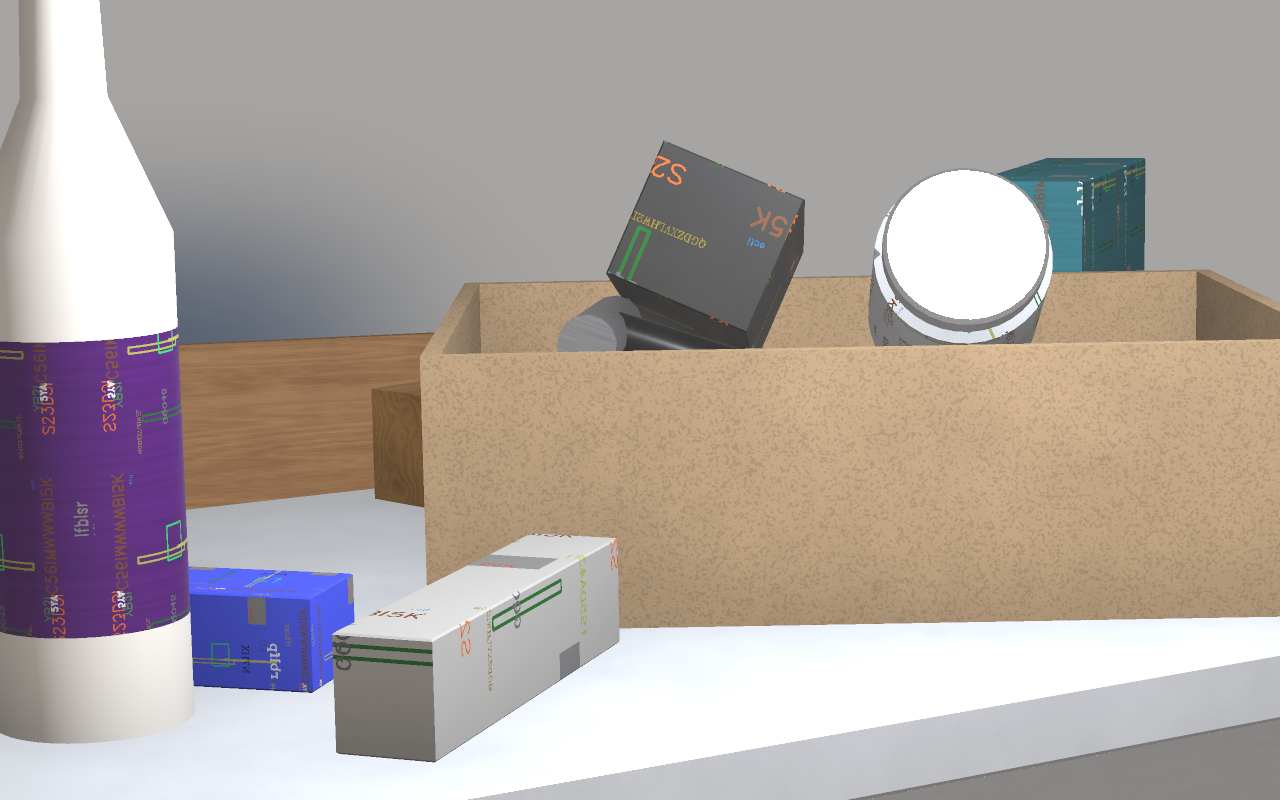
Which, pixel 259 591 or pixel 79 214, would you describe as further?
pixel 259 591

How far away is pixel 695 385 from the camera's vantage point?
44.78 inches

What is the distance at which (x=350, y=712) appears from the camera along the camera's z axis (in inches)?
37.90

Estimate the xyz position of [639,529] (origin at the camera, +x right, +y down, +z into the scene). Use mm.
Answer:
(0, 56, 1147)

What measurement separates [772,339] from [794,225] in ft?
0.786

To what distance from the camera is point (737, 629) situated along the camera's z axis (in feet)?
3.764

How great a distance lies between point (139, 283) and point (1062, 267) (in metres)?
0.652

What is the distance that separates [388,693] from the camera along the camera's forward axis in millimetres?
956

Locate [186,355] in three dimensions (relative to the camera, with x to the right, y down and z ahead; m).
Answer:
(-0.481, -0.047, 2.825)

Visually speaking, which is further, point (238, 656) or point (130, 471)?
point (238, 656)

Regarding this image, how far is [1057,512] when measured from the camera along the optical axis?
3.759ft

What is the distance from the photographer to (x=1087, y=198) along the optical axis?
4.858ft

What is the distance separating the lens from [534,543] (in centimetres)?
111.2

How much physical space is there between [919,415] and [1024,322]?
13.7cm

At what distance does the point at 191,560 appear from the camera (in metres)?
1.311

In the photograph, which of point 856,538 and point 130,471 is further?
point 856,538

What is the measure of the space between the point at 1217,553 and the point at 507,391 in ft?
1.029

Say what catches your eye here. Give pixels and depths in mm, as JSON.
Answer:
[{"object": "box", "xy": [473, 646], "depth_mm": 982}]
